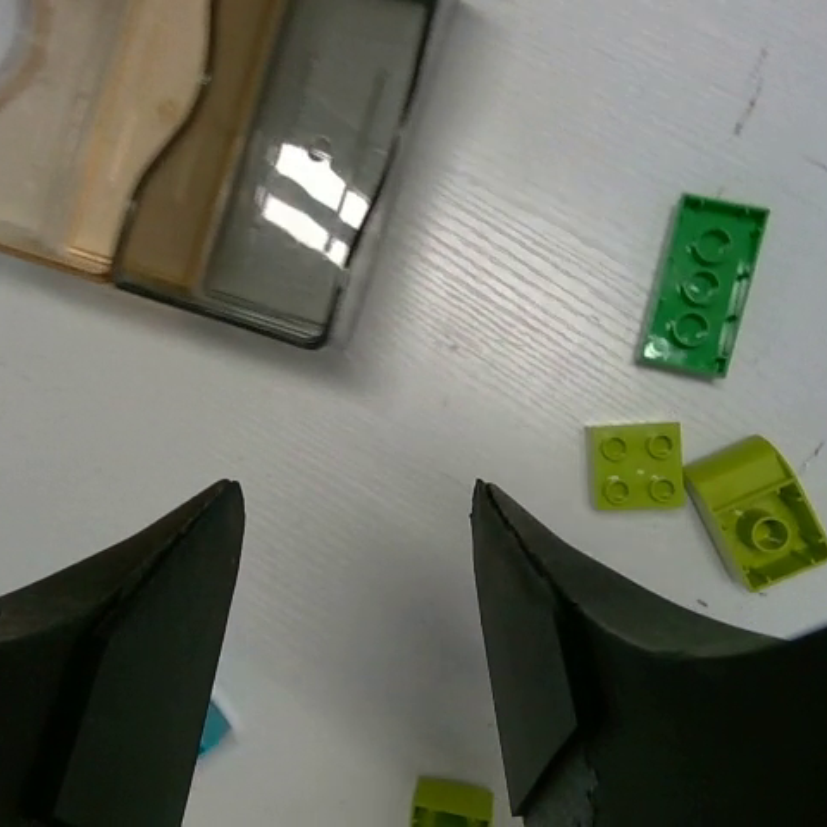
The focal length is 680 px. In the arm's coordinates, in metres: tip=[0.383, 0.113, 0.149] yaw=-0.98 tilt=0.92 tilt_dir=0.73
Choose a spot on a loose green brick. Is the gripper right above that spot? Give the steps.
Loose green brick: at (705, 285)
Where the gripper would land: (423, 471)
Error right in the picture ≈ 0.107 m
Error up in the picture ≈ 0.072 m
Picture right, in the arm's axes = (cos(yaw), sin(yaw)) = (cos(-0.98), sin(-0.98)) = (0.557, -0.830)
Picture up, in the arm's axes = (-sin(yaw), cos(yaw)) = (0.830, 0.557)
Move = error right × picture right + error up × picture up = 0.107 × (0.557, -0.830) + 0.072 × (0.830, 0.557) = (0.119, -0.049) m
Goal = tip + move = (0.383, 0.113) + (0.119, -0.049) = (0.502, 0.064) m
Length of the move = √(0.119² + (-0.049)²) = 0.129 m
Lined up (within 0.02 m)? 0.129 ≥ 0.02, so no
